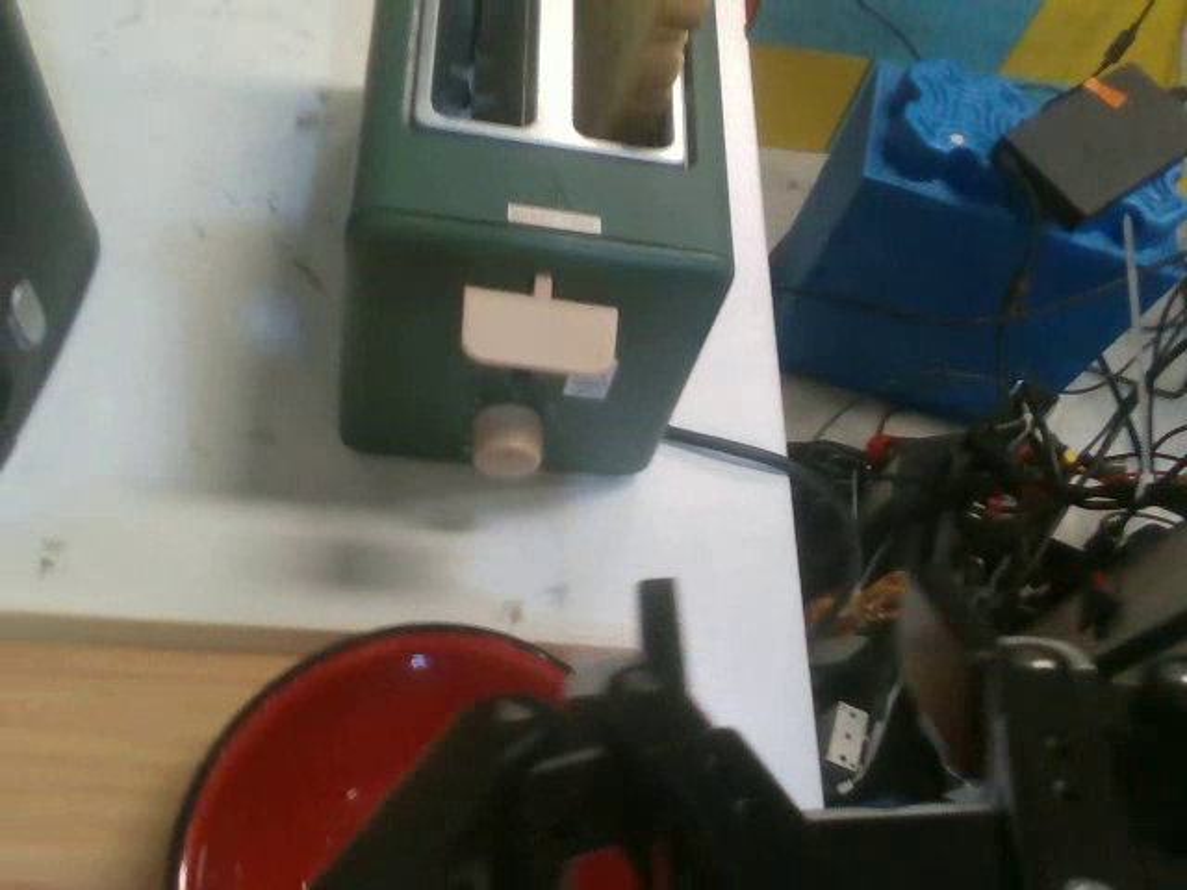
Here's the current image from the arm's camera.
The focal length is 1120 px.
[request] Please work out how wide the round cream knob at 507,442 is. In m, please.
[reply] Roughly 0.028 m.
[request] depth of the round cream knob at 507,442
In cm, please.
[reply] It's 43.1 cm away.
